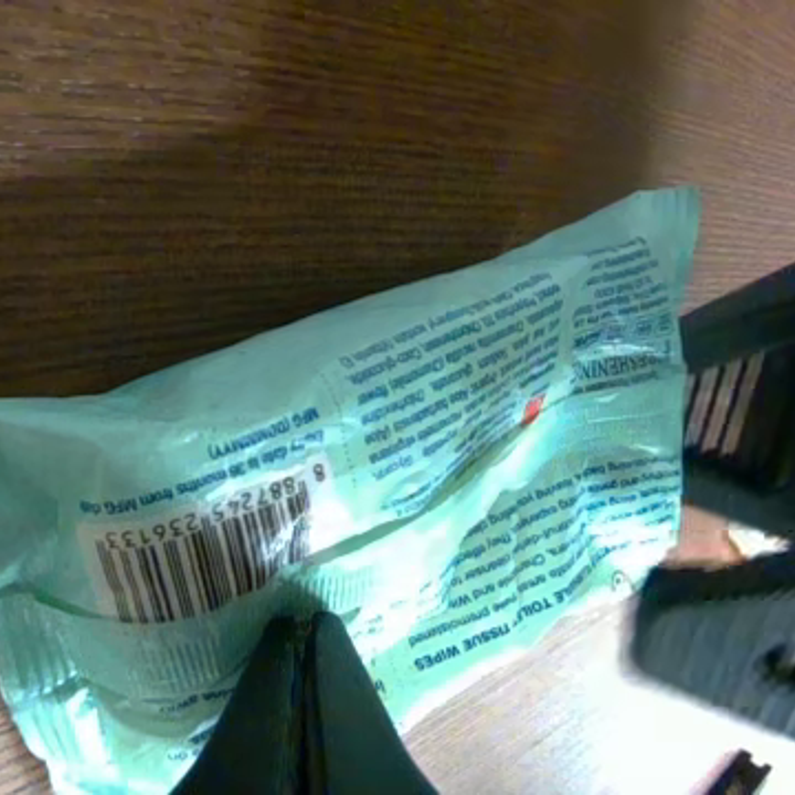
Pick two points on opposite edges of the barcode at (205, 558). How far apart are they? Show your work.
Real size ≈ 2.5 cm
Edges: (108, 589), (307, 528)
Apparent size = sqrt((307 - 108)^2 + (589 - 528)^2) = 208 px
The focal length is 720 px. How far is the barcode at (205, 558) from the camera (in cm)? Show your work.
Depth = focal length * real size / apparent size = 720 * 2.5 / 208 = 8.7 cm
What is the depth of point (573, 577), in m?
0.121
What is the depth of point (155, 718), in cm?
9.0
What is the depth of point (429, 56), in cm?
11.5
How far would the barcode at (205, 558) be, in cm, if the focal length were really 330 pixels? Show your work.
Depth = focal length * real size / apparent size = 330 * 2.5 / 208 = 4.0 cm
